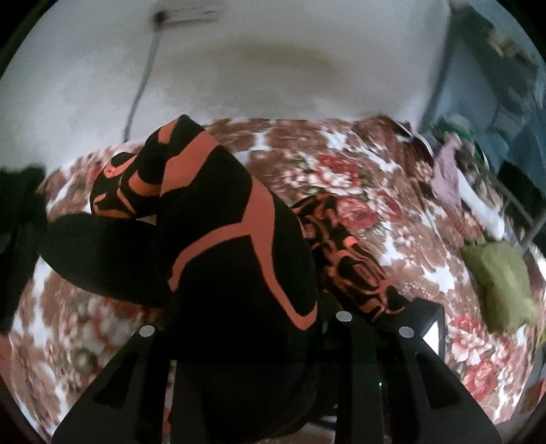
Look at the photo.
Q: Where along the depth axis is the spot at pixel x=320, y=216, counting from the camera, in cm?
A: Estimated at 35.3 centimeters.
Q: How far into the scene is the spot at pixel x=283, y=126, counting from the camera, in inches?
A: 23.6 inches from the camera.
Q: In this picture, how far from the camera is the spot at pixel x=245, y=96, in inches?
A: About 21.8 inches from the camera.
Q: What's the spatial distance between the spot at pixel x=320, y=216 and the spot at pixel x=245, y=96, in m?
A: Estimated: 0.463 meters.
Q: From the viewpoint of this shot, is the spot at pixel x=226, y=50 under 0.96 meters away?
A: yes
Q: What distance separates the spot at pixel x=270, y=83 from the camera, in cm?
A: That's 54.7 centimeters.
